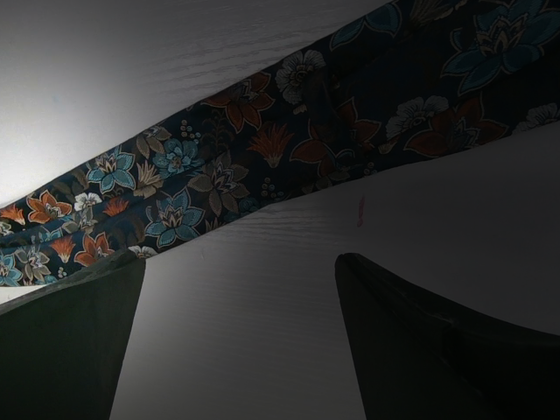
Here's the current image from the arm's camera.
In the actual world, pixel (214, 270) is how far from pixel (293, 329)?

5.8 cm

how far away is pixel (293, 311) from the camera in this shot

21.9 cm

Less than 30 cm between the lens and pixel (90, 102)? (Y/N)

Y

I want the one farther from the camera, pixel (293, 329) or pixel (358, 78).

pixel (293, 329)

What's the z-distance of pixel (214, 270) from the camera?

22.5 cm

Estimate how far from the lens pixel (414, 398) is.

8.5 cm

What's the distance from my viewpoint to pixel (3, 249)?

25.6 cm

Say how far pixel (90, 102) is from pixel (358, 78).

15.3 cm

